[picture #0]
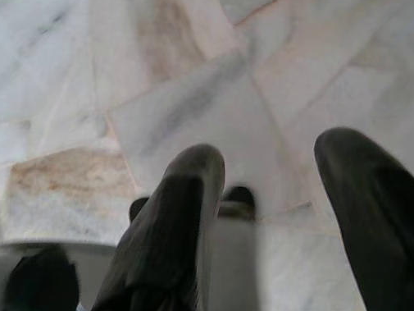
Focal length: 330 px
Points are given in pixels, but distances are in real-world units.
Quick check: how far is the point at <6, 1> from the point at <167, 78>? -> 462 mm.
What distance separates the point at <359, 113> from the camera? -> 641 mm.
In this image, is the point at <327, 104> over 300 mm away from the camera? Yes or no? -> Yes.
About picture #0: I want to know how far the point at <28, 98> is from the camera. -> 753 mm.
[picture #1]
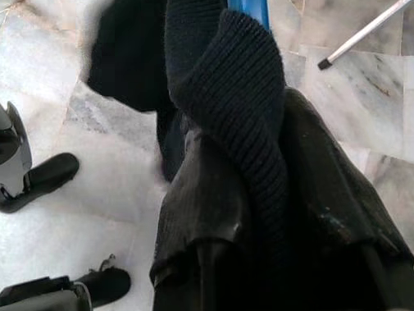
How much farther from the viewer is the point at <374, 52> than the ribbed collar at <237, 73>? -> 953 mm.
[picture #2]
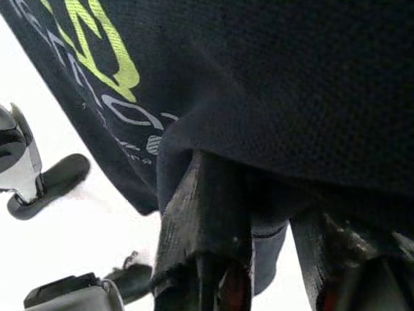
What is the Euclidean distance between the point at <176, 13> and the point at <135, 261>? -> 745 mm.
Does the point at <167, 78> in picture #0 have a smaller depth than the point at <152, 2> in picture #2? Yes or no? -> No.
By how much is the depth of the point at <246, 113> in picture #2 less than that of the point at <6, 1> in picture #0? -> 735 mm.
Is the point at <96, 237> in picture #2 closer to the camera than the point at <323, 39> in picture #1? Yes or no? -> Yes.
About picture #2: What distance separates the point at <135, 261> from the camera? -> 742 mm.
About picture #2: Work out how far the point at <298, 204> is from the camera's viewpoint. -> 69 mm.
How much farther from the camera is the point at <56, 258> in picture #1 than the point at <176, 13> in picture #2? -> 693 mm.
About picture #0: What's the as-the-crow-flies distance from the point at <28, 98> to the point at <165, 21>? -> 357 mm.
